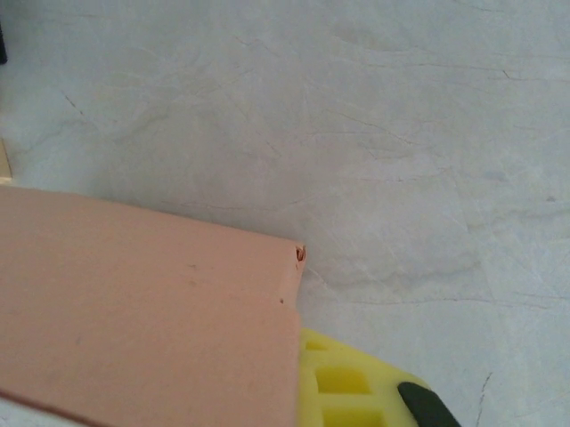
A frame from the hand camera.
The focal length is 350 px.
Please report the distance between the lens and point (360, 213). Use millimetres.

Maybe 215 millimetres.

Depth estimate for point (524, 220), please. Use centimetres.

Roughly 20.6 centimetres.

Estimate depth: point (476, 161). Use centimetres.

Somewhere near 20.8 centimetres.

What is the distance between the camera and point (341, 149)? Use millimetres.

It's roughly 216 millimetres from the lens.

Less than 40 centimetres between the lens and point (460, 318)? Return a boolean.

true

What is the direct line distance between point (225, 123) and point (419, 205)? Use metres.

Estimated: 0.131 metres.

